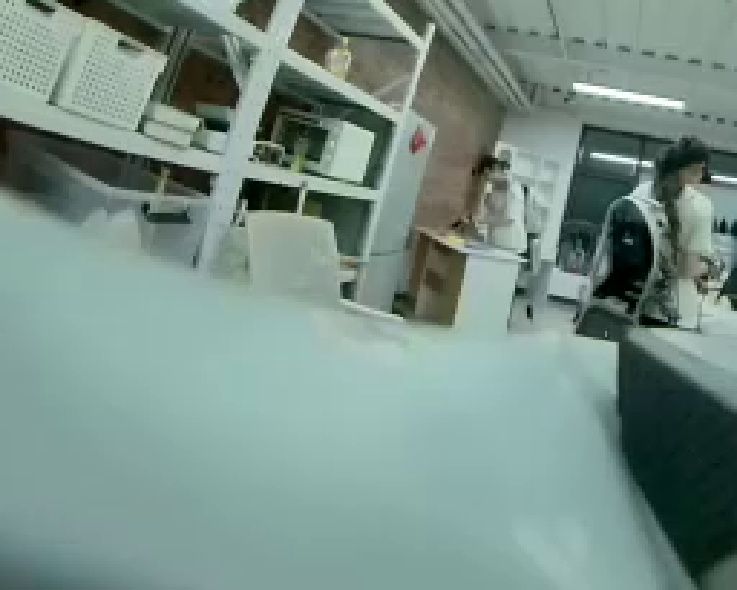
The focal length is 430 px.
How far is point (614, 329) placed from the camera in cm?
155.4

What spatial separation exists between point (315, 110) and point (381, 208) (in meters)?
0.689

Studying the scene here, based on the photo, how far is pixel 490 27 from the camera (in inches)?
147.01

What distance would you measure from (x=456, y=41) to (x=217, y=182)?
115.61 inches

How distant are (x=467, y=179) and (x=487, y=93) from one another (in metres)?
1.070

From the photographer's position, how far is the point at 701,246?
128.7cm

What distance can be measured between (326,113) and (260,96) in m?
1.060

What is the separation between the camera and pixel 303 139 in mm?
1951

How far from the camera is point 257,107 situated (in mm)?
1499

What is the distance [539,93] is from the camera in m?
4.500

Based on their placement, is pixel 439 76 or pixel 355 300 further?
pixel 439 76

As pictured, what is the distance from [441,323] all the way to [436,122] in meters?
1.867

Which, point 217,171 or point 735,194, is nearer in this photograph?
point 217,171

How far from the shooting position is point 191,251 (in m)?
1.491

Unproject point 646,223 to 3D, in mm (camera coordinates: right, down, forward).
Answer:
(960, -205, 1345)

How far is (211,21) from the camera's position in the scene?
1.237 m

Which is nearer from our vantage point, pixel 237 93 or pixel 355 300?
pixel 237 93

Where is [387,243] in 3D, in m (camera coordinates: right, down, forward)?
(0.101, -0.293, 2.661)

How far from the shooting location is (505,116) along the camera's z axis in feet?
16.034

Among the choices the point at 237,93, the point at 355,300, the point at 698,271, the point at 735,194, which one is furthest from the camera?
the point at 735,194

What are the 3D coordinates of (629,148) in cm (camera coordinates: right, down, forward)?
(281.3, -152.7, 409.3)

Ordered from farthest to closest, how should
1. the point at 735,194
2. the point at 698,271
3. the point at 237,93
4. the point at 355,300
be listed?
the point at 735,194, the point at 355,300, the point at 237,93, the point at 698,271

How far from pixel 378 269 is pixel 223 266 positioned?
1149mm
